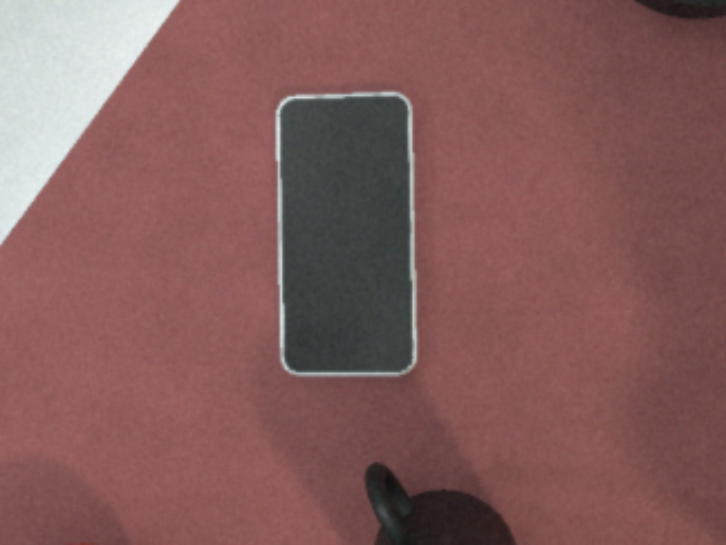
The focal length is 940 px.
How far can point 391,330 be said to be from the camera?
1.765ft

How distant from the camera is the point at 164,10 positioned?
1.337 metres

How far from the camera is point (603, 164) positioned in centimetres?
53.8

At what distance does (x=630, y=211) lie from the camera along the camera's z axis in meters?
0.538

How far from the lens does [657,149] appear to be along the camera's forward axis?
21.12 inches

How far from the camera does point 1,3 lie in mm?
1349

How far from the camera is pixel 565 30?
0.538 m

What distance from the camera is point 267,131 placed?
21.55 inches

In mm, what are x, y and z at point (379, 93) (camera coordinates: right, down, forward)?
(9, -102, 537)

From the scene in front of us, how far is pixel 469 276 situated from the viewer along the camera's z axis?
21.39 inches

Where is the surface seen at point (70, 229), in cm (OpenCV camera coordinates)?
(-17.6, -2.6, 55.5)
